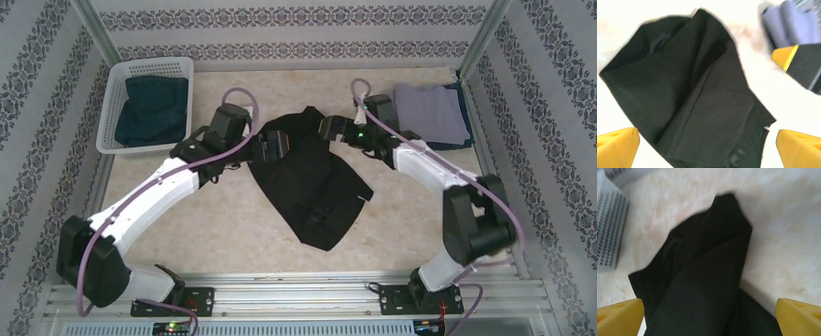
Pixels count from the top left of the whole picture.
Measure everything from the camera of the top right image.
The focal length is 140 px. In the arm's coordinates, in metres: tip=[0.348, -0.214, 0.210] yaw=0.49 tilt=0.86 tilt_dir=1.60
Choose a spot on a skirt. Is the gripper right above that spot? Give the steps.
Skirt: pixel (695, 101)
Spot straight below the gripper: (660, 129)
Gap right in the picture ≈ 0.062 m
Gap up in the picture ≈ 0.054 m
Picture right, in the arm's axes = (cos(yaw), sin(yaw)) = (cos(0.49), sin(0.49)) = (0.882, 0.471)
Picture up, in the arm's axes = (-sin(yaw), cos(yaw)) = (-0.471, 0.882)
Move = gap right × picture right + gap up × picture up = 0.062 × (0.882, 0.471) + 0.054 × (-0.471, 0.882) = (0.029, 0.077) m
Target = tip + move = (0.348, -0.214) + (0.029, 0.077) = (0.377, -0.137) m
Distance to move = √(0.029² + 0.077²) = 0.082 m
Lined up (within 0.02 m)? 0.082 ≥ 0.02, so no
